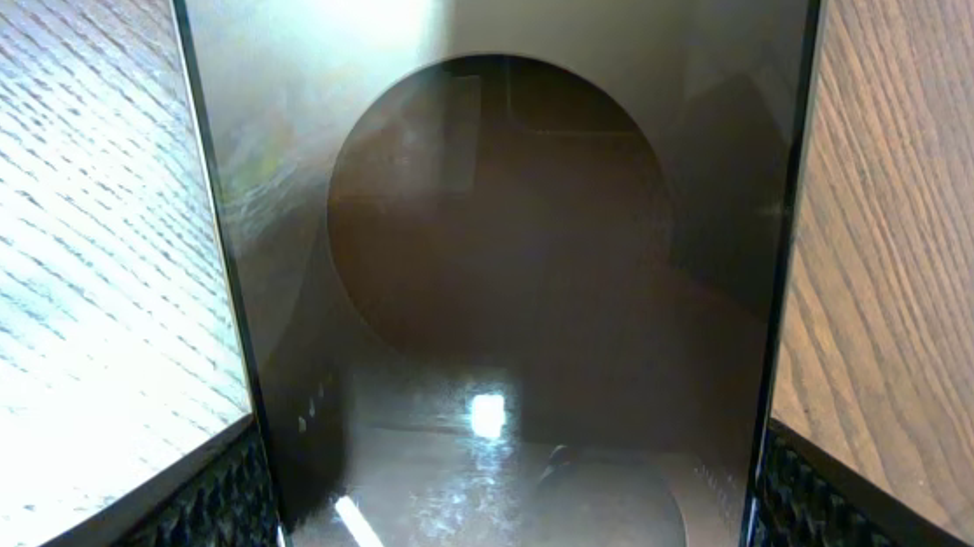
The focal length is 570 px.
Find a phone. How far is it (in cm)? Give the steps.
Pixel: (504, 105)
Edge pixels: (224, 248), (789, 248)
Size in pixels = 789 - 224 = 565 px
Actual size ≈ 8.0 cm
Distance = focal length × actual size / size in pixels = 570 × 8.0 / 565 = 8.1 cm
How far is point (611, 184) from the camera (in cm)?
7.7
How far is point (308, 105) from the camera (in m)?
0.076
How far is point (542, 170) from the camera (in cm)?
7.7
